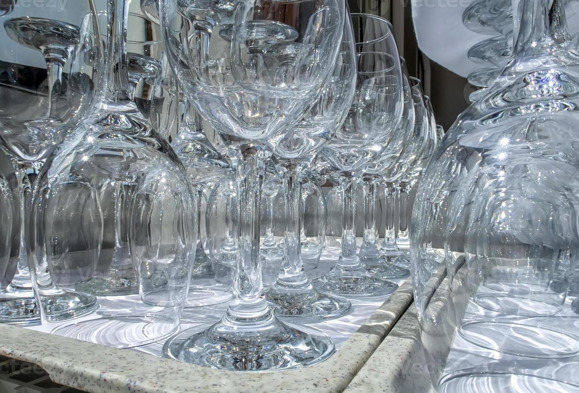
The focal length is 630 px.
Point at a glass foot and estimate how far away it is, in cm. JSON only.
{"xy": [250, 347], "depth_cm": 24.8}
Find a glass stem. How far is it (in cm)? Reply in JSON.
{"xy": [247, 244], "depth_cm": 26.4}
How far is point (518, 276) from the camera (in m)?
0.260
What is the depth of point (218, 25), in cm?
24.7
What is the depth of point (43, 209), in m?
0.282
